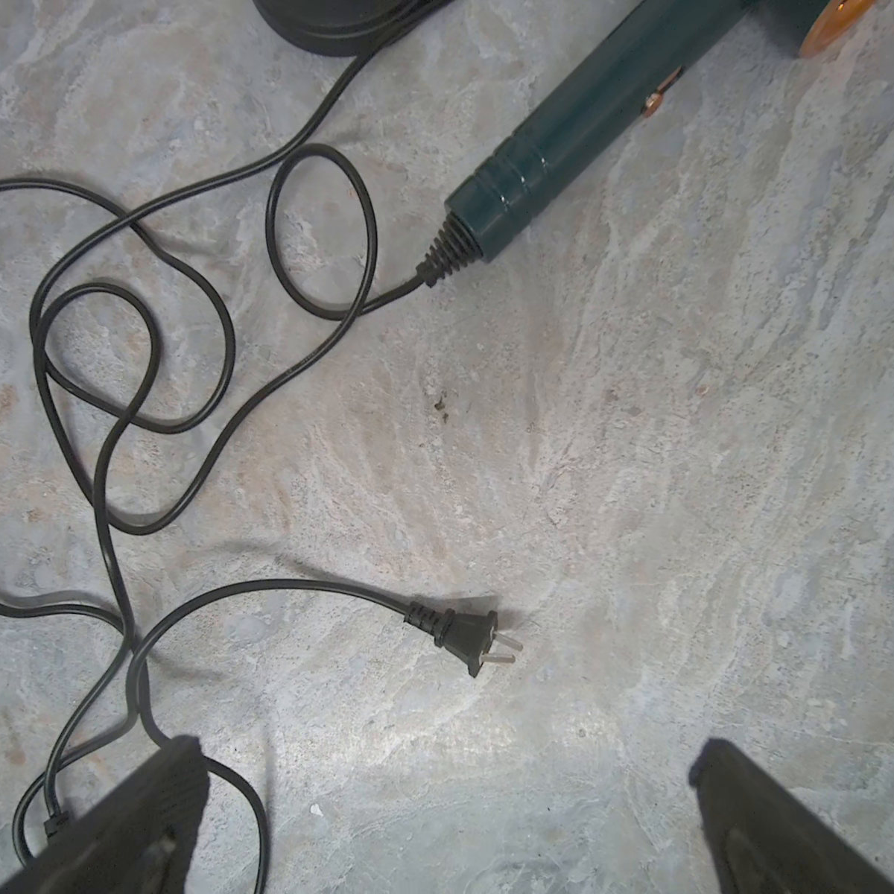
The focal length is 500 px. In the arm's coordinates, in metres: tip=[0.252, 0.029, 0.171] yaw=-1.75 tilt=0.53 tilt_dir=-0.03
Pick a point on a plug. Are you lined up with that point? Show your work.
Plug: pixel (465, 635)
Going straight down, the gripper lands at: (476, 602)
Gap right in the image ≈ -0.004 m
Gap up in the image ≈ -0.012 m
Image right, in the arm's axes = (cos(yaw), sin(yaw)) = (cos(-1.75), sin(-1.75)) = (-0.178, -0.984)
Image up, in the arm's axes = (-sin(yaw), cos(yaw)) = (0.984, -0.178)
Move = gap right * image right + gap up * image up = -0.004 * (-0.178, -0.984) + (-0.012) * (0.984, -0.178) = (-0.011, 0.006) m
Goal = tip + move = (0.252, 0.029) + (-0.011, 0.006) = (0.241, 0.035) m
Distance to move = sqrt((-0.011)^2 + 0.006^2) = 0.013 m
Lined up (within 0.02 m)? 0.013 < 0.02, so yes
